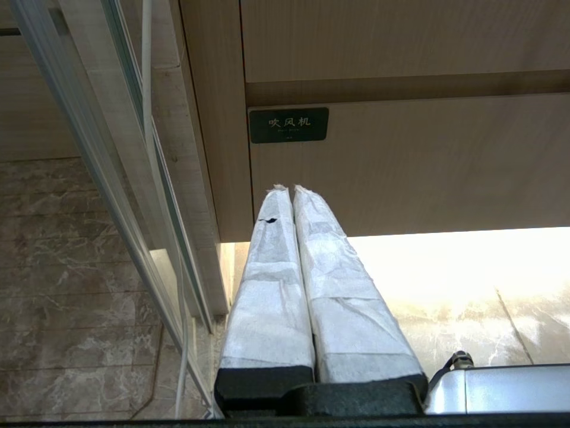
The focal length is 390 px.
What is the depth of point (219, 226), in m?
0.63
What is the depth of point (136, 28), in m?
0.34
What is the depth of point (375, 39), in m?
0.41
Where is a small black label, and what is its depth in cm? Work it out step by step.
Pixel: (288, 125)
Endpoints: (248, 127), (328, 123)
Apparent size = √((328 − 248)² + (127 − 123)²) = 80 px
Physical size ≈ 10.1 cm
Distance from the camera = focal length × physical size ÷ apparent size = 390 × 10.1 ÷ 80 = 49.2 cm
